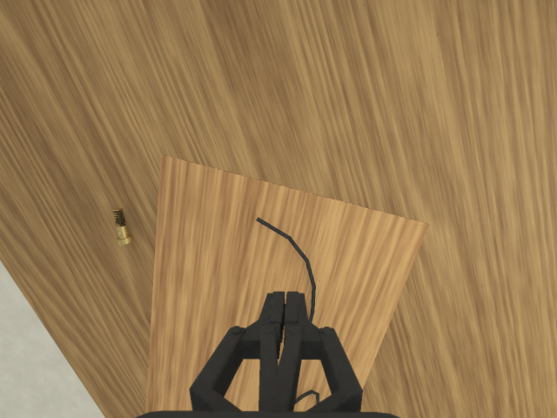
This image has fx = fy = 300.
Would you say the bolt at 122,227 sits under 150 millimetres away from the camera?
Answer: No.
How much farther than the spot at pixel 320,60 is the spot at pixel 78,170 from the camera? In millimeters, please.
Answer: 74 millimetres.
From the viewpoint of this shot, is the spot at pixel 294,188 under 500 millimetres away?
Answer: Yes.
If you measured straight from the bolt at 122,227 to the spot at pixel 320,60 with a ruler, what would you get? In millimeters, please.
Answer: 219 millimetres.
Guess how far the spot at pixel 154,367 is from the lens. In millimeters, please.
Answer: 341 millimetres.
